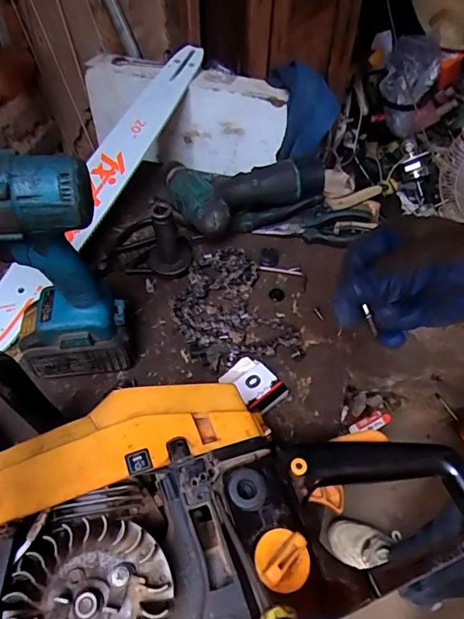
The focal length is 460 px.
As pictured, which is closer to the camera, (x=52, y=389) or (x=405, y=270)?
(x=405, y=270)

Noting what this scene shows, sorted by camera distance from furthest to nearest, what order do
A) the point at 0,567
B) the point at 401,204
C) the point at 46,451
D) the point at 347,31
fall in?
the point at 401,204, the point at 347,31, the point at 46,451, the point at 0,567

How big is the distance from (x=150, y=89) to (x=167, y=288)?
1.095ft

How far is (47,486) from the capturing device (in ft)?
0.975

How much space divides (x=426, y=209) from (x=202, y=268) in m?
1.472

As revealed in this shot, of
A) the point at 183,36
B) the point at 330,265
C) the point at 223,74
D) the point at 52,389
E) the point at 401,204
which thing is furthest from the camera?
the point at 401,204

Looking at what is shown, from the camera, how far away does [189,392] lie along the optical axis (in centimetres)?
35.9

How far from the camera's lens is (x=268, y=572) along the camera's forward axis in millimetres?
271

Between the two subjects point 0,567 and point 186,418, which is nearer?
point 0,567

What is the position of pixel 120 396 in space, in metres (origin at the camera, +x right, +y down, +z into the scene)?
(-0.086, 0.067, 0.355)

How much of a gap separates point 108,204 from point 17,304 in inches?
6.65

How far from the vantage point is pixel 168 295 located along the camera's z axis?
0.582m

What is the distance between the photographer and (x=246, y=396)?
0.478 meters

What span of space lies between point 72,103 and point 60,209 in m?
0.780

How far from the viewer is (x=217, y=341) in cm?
52.6

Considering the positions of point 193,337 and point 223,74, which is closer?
point 193,337

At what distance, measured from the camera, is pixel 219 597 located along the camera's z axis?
0.279 metres

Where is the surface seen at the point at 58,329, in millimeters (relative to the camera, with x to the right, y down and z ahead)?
(-172, 20, 459)

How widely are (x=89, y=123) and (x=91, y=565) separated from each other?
0.945m

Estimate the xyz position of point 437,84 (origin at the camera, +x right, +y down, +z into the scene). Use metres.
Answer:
(0.853, -0.935, 1.919)

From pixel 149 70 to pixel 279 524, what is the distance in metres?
0.695

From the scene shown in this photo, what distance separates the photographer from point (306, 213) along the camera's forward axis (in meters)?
0.658

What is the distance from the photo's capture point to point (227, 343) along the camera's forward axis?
1.716ft
